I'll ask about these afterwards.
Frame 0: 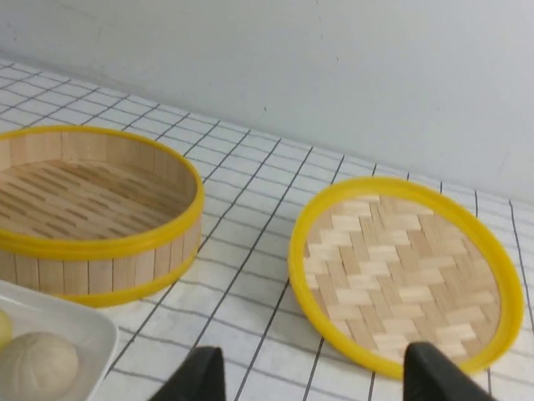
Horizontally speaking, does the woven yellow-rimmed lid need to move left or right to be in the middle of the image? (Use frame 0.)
Left.
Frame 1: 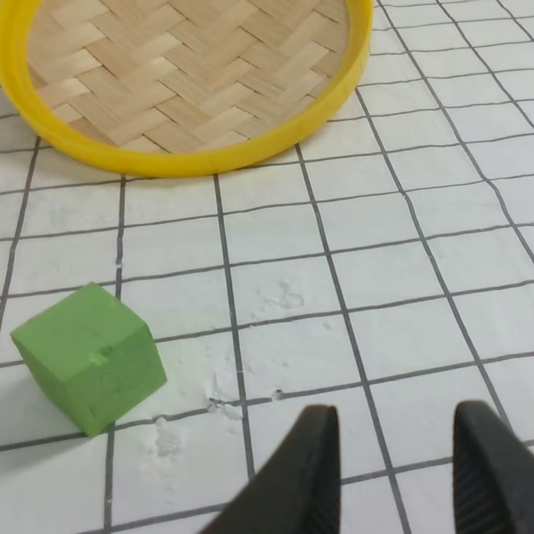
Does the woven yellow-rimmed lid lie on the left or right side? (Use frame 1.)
Left.
